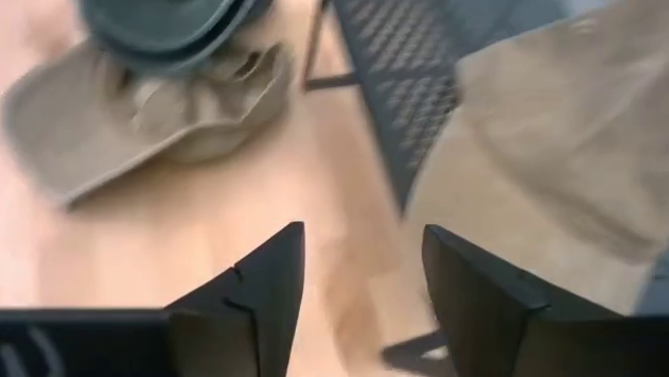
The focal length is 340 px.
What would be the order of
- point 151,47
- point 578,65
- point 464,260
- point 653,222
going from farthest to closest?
point 151,47 > point 578,65 > point 653,222 > point 464,260

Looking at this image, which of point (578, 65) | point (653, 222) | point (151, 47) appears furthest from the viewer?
point (151, 47)

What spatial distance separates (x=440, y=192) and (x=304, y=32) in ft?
1.111

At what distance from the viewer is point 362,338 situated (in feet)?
1.113

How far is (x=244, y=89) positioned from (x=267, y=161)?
0.089 metres

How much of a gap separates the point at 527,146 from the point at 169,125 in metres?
0.343

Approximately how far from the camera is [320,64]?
44.3 cm

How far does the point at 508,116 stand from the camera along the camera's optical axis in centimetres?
22.0

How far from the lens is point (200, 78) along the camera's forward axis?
369mm

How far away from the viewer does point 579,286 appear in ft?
0.561

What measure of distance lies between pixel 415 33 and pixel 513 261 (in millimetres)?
195

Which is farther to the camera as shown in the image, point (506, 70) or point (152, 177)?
point (152, 177)

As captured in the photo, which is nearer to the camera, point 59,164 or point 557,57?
point 557,57

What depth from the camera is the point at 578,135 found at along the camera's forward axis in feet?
0.614

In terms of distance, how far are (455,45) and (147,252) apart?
0.336m

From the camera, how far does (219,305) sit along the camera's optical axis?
0.203ft

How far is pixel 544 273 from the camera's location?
0.175m

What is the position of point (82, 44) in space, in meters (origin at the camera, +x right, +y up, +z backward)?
(-0.257, 0.147, -0.345)

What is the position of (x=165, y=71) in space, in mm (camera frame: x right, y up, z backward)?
(-167, 116, -337)

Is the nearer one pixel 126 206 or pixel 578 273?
pixel 578 273

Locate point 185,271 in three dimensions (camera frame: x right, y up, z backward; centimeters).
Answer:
(-14.3, -7.9, -32.7)

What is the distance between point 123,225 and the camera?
33.0 centimetres

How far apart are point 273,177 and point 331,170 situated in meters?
0.067
